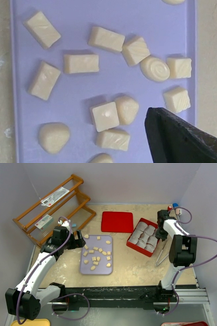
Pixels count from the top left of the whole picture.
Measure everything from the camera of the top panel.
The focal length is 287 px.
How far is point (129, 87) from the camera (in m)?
0.330
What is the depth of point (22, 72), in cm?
28.7
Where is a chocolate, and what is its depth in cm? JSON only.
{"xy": [81, 62], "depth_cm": 29.5}
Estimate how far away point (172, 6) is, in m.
0.345
